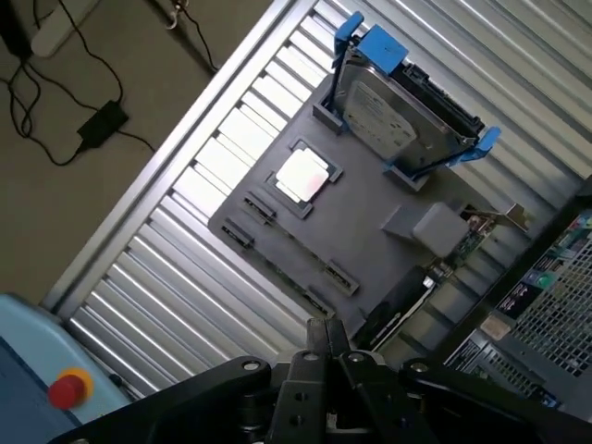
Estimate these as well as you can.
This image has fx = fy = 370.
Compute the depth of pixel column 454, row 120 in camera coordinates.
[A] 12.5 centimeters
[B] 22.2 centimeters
B
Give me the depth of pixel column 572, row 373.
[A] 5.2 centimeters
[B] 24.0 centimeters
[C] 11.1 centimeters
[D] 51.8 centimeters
B
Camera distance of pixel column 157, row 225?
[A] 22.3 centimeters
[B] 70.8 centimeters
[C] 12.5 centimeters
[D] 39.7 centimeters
D
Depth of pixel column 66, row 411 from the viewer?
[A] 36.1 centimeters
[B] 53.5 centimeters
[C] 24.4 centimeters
A
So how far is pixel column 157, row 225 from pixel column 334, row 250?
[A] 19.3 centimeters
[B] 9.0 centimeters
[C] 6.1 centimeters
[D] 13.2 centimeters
A
